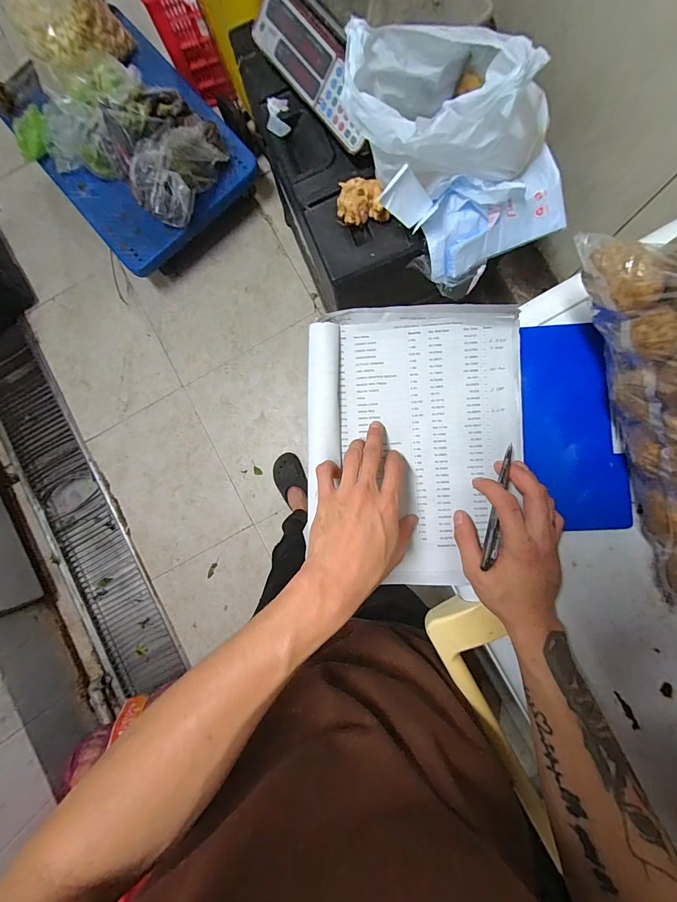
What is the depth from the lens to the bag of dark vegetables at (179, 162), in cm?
112.3
